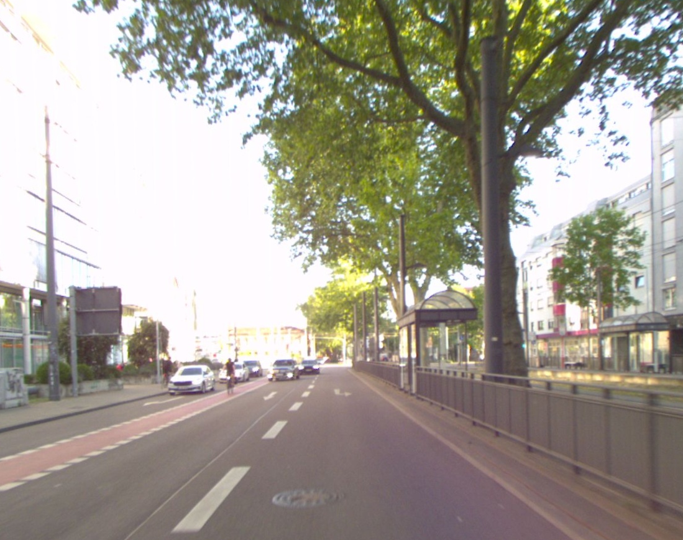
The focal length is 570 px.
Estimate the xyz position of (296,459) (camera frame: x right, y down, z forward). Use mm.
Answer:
(-746, 3093, 8854)

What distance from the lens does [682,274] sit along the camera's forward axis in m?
46.4

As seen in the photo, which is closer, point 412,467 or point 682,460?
point 682,460

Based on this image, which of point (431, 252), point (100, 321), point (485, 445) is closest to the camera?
point (485, 445)

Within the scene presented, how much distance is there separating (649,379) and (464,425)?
17.7 metres

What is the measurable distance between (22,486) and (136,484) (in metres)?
1.85

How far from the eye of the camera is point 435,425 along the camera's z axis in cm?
1173

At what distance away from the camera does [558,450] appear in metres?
5.95

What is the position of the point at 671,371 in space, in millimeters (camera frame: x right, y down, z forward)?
(16658, 5237, 28538)

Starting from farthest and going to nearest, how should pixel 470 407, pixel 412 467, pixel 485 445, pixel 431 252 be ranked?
pixel 431 252 → pixel 470 407 → pixel 485 445 → pixel 412 467

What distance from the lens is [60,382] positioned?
23.7 m

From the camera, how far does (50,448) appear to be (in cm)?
1159

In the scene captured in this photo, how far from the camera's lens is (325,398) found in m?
22.2

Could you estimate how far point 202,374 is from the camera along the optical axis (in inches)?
1165

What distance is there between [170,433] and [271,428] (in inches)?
96.4

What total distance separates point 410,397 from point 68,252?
34073 mm

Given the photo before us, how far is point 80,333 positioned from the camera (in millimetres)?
24990

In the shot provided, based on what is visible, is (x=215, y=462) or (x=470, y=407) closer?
(x=215, y=462)

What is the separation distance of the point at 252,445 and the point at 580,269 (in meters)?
31.6

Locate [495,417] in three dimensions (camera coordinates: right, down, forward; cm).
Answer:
(232, 224, 839)

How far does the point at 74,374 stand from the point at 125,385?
7145mm

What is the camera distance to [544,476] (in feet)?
20.6

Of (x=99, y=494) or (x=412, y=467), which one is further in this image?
(x=412, y=467)
